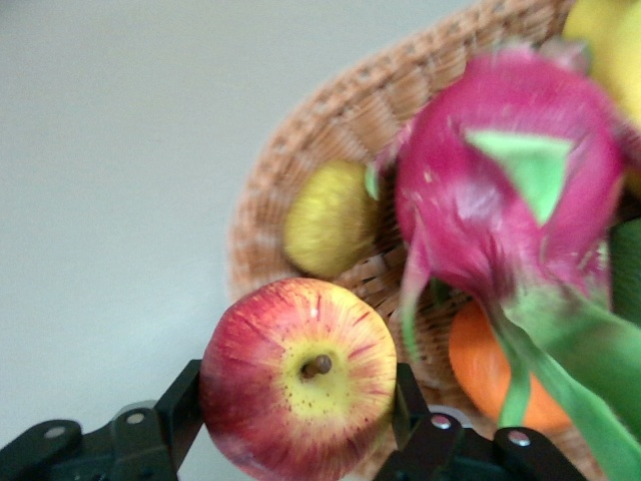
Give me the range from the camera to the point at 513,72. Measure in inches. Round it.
I'd say 6 inches.
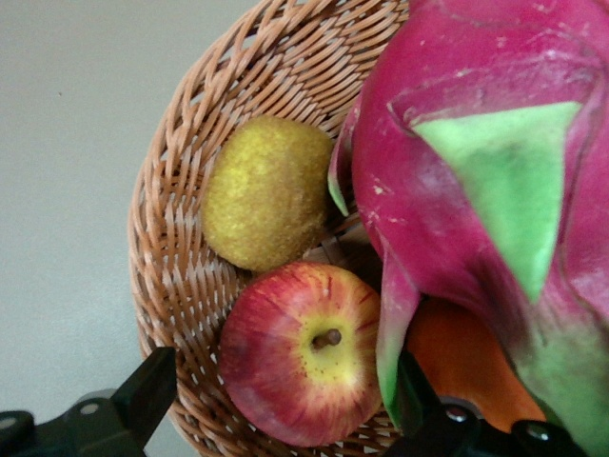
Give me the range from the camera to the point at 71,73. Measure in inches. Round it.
I'd say 9 inches.
